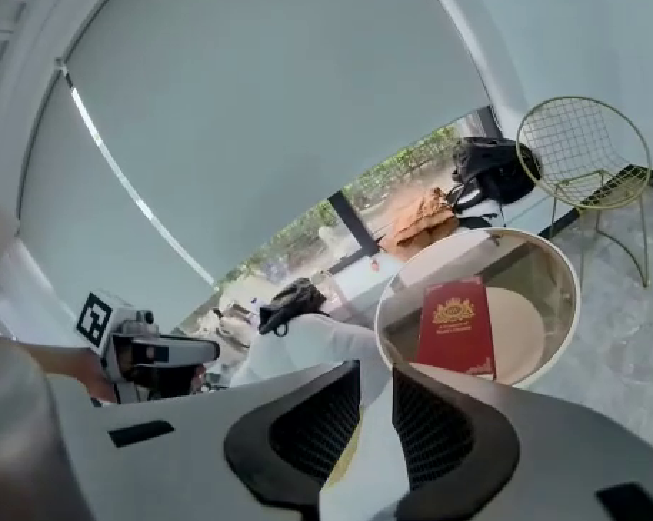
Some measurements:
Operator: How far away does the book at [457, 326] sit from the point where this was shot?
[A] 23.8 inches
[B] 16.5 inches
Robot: B
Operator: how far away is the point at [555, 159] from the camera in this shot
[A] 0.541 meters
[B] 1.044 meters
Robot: A
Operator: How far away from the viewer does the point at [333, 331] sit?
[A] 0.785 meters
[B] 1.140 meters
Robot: A
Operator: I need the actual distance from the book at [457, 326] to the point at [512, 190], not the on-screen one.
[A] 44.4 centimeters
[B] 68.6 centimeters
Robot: B
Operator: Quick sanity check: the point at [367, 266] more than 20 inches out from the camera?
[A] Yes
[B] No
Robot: A
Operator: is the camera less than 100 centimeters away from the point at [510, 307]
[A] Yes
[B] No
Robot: A
